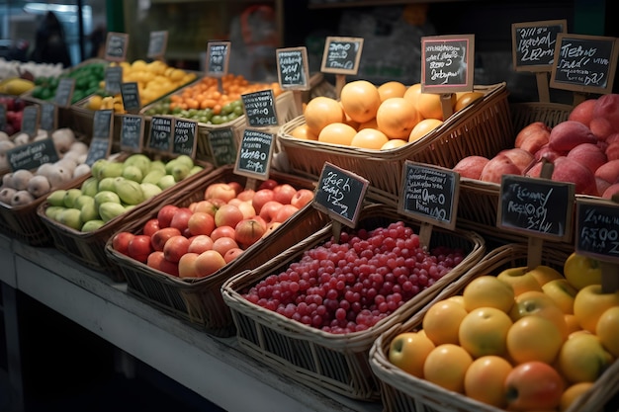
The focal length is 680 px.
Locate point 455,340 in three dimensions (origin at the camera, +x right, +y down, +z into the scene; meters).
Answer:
(0.28, 0.26, 1.30)

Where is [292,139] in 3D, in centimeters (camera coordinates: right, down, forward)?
(-5, -21, 213)

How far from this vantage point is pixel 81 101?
3.42 m

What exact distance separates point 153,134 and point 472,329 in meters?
1.82

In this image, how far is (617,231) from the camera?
128cm

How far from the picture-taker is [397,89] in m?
2.20

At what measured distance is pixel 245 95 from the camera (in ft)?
7.59

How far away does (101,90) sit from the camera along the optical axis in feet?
11.4

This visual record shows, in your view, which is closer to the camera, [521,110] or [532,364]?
[532,364]

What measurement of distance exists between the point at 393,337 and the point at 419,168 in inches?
18.9

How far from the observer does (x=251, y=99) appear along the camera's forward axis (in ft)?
7.64

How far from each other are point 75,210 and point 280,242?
0.93 metres

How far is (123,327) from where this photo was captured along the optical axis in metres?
2.09

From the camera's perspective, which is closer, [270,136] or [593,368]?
[593,368]

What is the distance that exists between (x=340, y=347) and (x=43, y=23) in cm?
573

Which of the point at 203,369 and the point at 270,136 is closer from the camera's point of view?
the point at 203,369

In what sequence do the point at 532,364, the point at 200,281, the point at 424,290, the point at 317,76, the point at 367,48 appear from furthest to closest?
the point at 367,48 > the point at 317,76 > the point at 200,281 > the point at 424,290 > the point at 532,364

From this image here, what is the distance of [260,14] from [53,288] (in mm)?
3089

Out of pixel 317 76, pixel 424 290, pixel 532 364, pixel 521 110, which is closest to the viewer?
pixel 532 364

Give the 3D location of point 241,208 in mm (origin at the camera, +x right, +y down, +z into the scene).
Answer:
(-212, 9, 2131)

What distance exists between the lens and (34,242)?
8.45 feet

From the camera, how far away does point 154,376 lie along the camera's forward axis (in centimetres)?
260

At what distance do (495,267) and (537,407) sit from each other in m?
0.48
